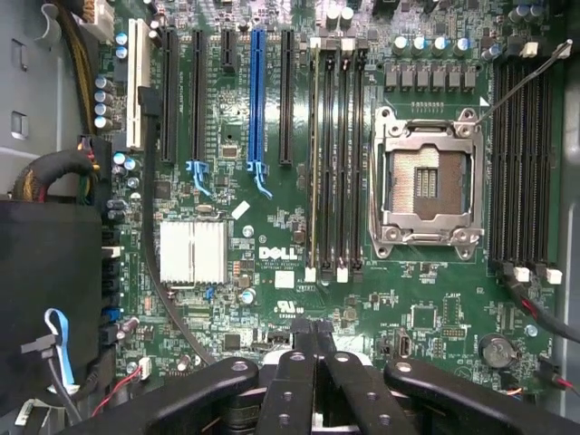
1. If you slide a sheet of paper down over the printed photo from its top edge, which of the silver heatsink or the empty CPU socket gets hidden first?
the empty CPU socket
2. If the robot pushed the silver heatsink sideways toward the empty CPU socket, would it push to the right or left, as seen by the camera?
right
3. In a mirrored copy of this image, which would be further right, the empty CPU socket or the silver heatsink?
the silver heatsink
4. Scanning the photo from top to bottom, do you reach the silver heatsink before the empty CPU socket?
no
